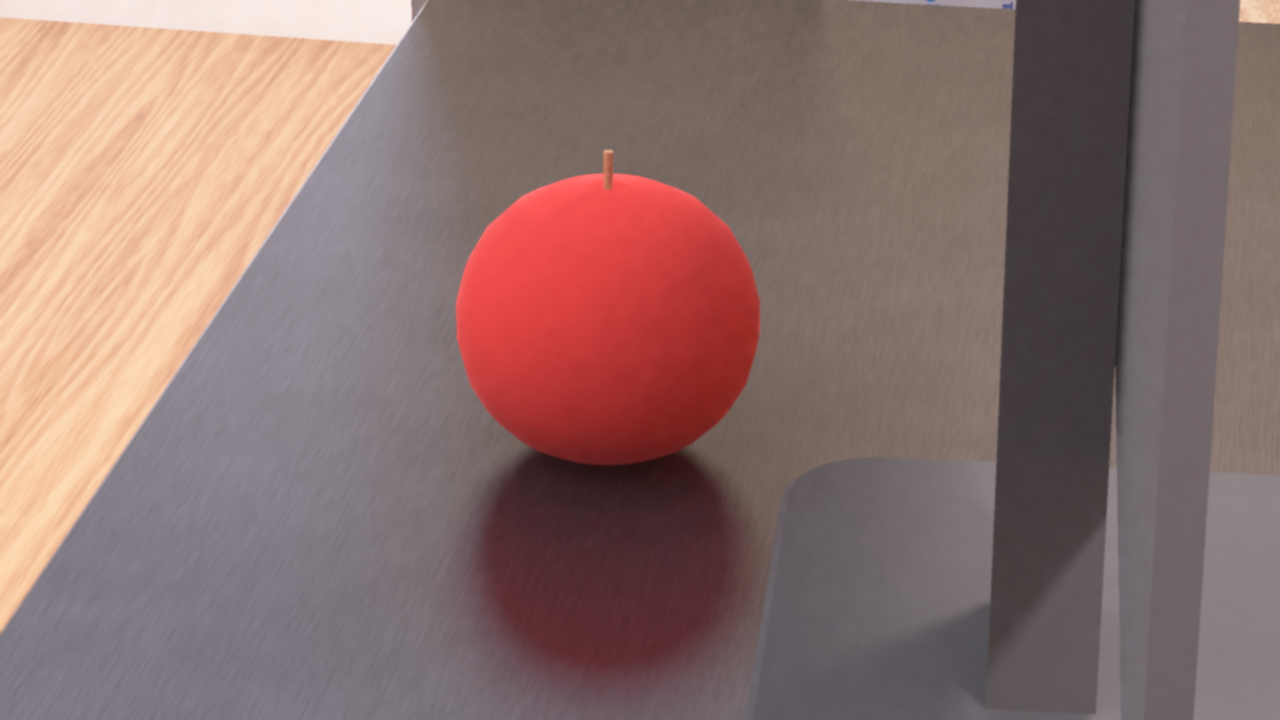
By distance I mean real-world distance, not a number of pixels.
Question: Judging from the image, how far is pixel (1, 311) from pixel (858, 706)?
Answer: Straight line: 2512 mm.

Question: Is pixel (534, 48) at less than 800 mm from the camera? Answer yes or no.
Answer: no

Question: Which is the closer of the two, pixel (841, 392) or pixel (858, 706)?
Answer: That's pixel (858, 706).

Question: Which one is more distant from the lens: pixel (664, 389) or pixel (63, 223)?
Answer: Pixel (63, 223) is the more distant one.

